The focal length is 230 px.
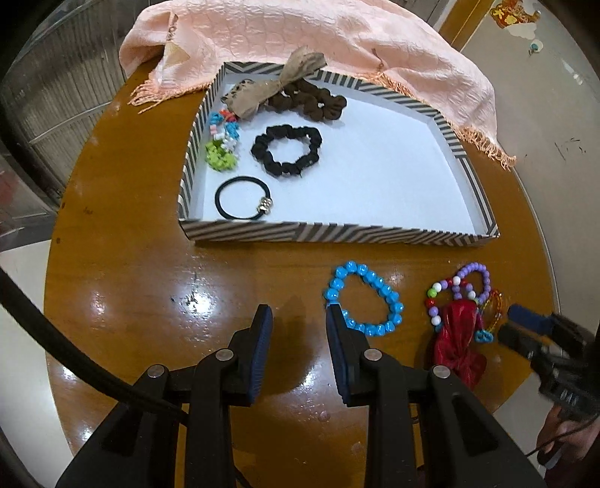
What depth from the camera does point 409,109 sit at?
27.9cm

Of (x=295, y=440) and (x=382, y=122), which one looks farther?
(x=382, y=122)

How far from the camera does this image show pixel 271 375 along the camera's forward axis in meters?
0.144

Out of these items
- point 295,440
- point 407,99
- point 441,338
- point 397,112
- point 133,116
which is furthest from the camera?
point 397,112

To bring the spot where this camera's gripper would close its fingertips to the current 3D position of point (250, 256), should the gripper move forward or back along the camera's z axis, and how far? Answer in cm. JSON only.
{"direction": "forward", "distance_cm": 3.9}

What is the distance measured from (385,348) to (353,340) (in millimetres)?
100

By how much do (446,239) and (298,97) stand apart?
0.212 m

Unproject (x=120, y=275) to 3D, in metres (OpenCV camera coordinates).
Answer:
(-0.143, 0.019, 0.141)

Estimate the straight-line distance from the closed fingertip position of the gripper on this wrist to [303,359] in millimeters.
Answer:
48

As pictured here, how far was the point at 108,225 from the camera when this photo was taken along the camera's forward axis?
150 millimetres

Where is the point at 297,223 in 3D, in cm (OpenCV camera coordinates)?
(-0.2, -1.8, 14.2)

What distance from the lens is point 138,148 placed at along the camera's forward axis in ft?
0.590

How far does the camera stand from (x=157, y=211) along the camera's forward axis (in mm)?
165

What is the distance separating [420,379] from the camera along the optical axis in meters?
0.067

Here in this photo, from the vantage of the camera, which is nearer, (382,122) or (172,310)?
(172,310)

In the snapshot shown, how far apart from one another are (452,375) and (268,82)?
26.7 cm

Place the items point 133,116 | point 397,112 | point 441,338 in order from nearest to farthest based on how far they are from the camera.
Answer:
1. point 441,338
2. point 133,116
3. point 397,112

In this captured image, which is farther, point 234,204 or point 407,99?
point 407,99

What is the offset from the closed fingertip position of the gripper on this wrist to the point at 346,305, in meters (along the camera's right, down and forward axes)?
(0.036, 0.007, 0.041)

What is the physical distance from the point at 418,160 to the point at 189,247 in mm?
278

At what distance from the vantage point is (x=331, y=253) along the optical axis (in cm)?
18.4

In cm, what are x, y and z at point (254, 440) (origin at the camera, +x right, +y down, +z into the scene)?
(-3.4, 13.7, 12.4)

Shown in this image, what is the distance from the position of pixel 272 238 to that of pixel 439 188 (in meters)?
0.223

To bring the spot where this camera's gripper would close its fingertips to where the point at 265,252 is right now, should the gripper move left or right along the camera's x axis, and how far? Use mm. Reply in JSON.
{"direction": "left", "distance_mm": 26}

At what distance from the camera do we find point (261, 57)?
264 millimetres

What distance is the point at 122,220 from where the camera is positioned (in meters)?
0.155

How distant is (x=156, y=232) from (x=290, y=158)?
0.136m
